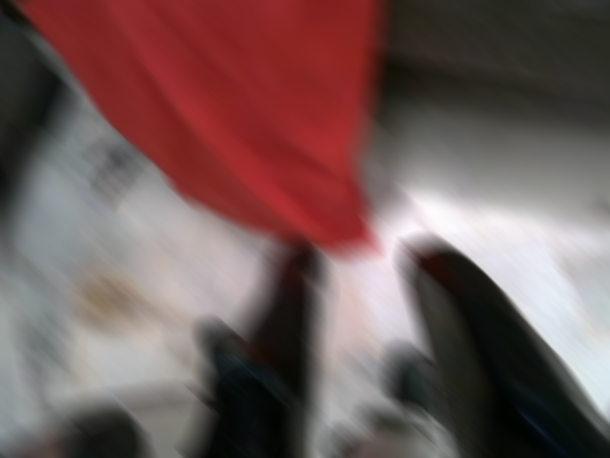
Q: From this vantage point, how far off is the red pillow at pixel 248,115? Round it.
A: Maybe 32 cm.
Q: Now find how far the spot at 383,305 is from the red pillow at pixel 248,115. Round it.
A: Approximately 42 cm.
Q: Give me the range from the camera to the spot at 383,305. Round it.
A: 63 cm, roughly.
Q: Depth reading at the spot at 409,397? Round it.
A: It's 56 cm away.
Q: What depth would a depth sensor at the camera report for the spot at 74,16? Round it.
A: I'd say 29 cm.
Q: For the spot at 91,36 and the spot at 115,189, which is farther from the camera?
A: Probably the spot at 115,189.
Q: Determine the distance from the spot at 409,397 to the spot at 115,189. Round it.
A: About 69 cm.
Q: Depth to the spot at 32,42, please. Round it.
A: That's 78 cm.
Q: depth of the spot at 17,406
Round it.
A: Estimated at 80 cm.
